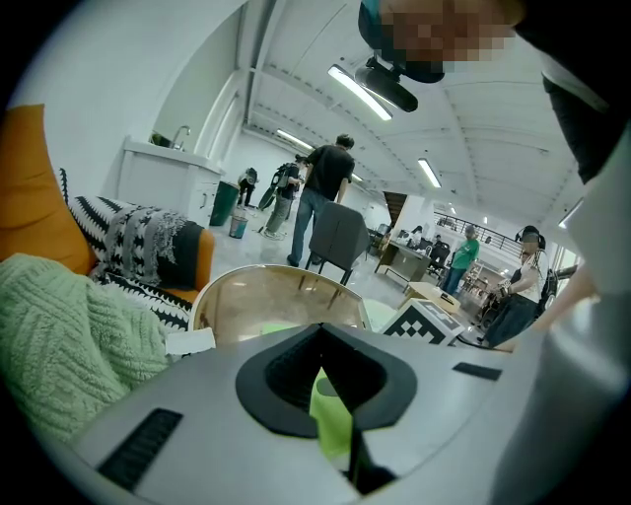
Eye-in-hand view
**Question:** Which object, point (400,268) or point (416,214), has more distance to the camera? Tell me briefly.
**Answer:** Probably point (416,214).

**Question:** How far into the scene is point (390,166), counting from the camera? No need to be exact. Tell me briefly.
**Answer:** Approximately 3.8 m.

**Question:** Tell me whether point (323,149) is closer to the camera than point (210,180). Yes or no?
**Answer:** No

